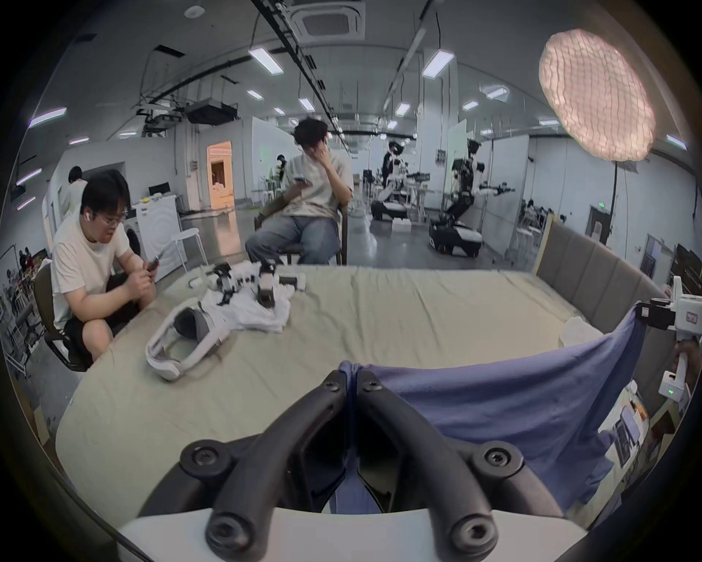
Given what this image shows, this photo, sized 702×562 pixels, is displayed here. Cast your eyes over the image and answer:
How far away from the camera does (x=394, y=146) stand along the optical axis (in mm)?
3461

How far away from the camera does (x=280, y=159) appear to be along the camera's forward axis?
5.622 m

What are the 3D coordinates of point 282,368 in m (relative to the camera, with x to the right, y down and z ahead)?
(-0.161, 0.204, 0.443)

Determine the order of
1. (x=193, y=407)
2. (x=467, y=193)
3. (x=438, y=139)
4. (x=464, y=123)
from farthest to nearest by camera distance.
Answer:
(x=438, y=139)
(x=464, y=123)
(x=467, y=193)
(x=193, y=407)

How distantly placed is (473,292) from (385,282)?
0.382m

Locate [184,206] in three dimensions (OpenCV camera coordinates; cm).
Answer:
(-560.0, -250.0, 516.0)

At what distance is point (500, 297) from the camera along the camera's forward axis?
2.423 ft

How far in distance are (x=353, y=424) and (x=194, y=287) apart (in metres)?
0.938

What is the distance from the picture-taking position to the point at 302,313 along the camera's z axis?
633 mm

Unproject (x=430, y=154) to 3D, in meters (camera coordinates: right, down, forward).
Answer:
(2.119, -3.414, 4.665)

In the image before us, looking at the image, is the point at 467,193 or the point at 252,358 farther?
the point at 467,193

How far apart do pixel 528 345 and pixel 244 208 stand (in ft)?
21.535

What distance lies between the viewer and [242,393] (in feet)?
1.209

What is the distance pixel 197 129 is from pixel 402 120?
6.977 metres

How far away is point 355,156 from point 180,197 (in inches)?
241.67

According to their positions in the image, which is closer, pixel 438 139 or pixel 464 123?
pixel 464 123

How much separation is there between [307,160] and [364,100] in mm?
6792

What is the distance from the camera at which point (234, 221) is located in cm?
416.2

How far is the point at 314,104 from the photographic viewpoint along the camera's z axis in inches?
212.52

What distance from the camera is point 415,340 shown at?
54.2 centimetres

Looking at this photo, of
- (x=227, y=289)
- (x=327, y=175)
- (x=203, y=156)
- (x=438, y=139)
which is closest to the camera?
(x=227, y=289)

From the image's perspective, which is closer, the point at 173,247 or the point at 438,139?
the point at 173,247

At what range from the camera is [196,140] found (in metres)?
4.580
